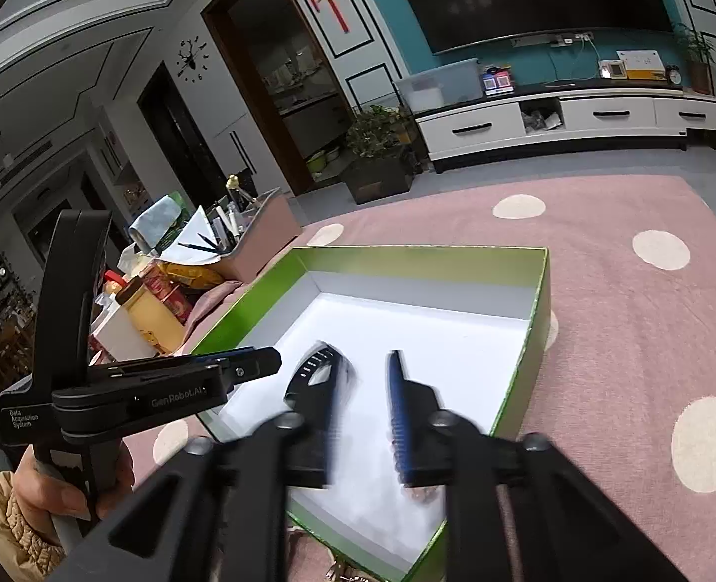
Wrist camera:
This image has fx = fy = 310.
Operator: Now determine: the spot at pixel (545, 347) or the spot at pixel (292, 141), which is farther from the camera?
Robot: the spot at pixel (292, 141)
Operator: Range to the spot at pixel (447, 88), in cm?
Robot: 136.7 centimeters
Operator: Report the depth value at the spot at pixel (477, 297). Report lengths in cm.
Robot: 23.9 centimeters
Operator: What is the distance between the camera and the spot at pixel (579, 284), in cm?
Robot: 22.1 centimeters
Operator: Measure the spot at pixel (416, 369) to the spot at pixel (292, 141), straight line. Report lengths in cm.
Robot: 291.6 centimeters
